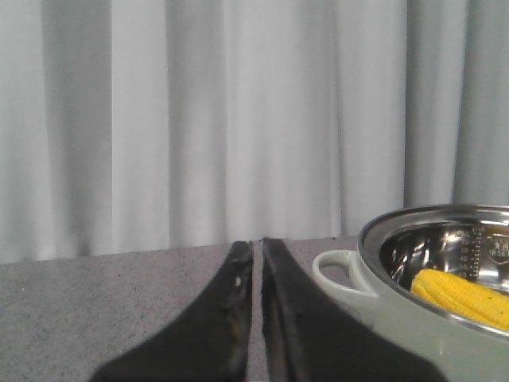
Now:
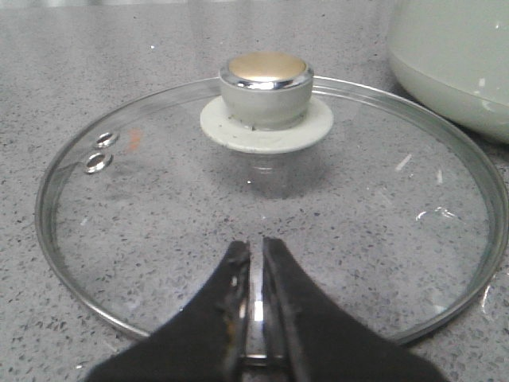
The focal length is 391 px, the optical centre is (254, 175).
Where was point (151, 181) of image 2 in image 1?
out of view
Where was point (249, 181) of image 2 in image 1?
out of view
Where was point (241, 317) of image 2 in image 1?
on the gripper
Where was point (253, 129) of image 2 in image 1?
out of view
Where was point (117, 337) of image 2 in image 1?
out of view
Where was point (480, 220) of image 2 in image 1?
out of view
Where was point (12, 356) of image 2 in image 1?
out of view
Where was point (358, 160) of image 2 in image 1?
out of view
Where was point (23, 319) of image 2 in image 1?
out of view
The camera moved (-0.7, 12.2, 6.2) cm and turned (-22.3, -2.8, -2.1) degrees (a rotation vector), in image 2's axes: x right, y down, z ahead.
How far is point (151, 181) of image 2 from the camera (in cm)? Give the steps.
Same point in image 1: out of view, so can't triangulate
Depth ≈ 22.2 cm
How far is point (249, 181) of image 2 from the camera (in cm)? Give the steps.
Same point in image 1: out of view, so can't triangulate
Depth ≈ 22.1 cm
